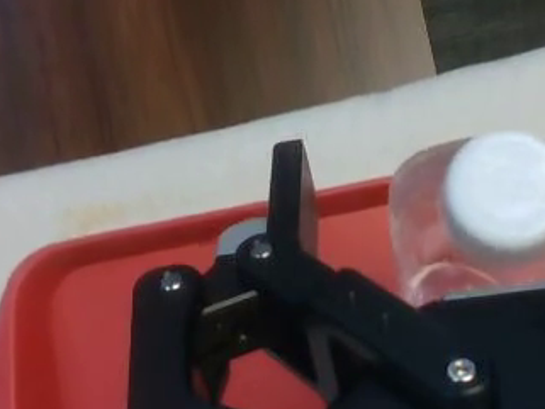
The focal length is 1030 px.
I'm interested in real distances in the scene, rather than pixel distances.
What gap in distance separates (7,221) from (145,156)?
0.073 metres

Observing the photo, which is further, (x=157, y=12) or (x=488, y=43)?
(x=488, y=43)

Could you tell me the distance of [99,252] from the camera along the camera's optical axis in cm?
49.9

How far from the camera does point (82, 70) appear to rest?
1.839 feet

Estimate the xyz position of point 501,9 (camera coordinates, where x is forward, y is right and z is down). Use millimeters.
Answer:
(1311, 290, -247)

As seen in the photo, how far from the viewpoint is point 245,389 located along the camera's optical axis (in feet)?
1.574

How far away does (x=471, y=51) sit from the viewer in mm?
1306

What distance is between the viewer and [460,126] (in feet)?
1.632

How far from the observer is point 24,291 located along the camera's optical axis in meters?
0.490

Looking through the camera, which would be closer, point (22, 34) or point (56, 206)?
point (56, 206)

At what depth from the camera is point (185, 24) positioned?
0.555m

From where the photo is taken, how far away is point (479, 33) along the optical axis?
1.309 metres

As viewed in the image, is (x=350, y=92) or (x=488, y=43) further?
(x=488, y=43)

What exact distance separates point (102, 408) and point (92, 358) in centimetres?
2.4

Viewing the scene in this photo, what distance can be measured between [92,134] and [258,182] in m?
0.102

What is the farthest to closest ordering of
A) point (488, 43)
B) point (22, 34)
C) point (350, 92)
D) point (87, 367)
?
point (488, 43) → point (22, 34) → point (350, 92) → point (87, 367)

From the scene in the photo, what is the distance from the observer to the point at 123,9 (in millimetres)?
562

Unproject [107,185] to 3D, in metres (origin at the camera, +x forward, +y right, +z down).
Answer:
(0.514, -0.079, -0.009)

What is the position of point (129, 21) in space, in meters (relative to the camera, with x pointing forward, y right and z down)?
(0.560, -0.074, -0.095)

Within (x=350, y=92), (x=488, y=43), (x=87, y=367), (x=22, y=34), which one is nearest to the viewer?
(x=87, y=367)

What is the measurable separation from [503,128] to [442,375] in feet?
1.237

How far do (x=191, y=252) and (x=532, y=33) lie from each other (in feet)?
2.987

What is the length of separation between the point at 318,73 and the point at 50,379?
0.660 feet
